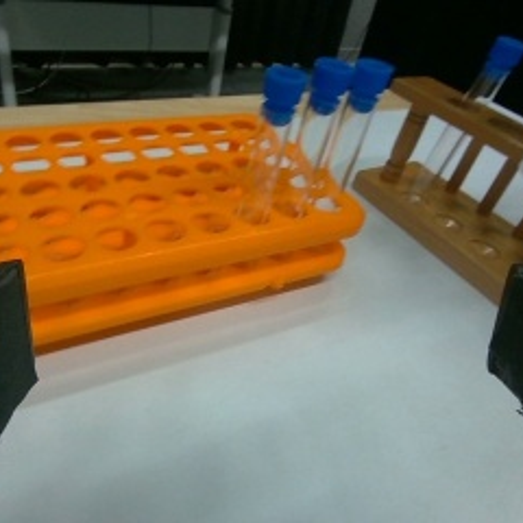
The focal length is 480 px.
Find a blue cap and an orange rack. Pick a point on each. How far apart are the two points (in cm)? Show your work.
Blue cap: at (373, 70), depth ≈ 20.2 cm
Orange rack: at (101, 201), depth ≈ 22.1 cm
Difference across the image ≈ 13.3 cm
Depth difference = 22.1 - 20.2 = 1.9 cm
Straight-line distance = √(difference across the image² + depth difference²) = √(13.3² + 1.9²) = 13.4 cm
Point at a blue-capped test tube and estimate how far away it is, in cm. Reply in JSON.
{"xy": [508, 49], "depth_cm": 25.7}
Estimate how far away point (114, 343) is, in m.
0.22
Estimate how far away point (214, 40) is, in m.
1.72
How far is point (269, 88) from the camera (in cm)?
18.6
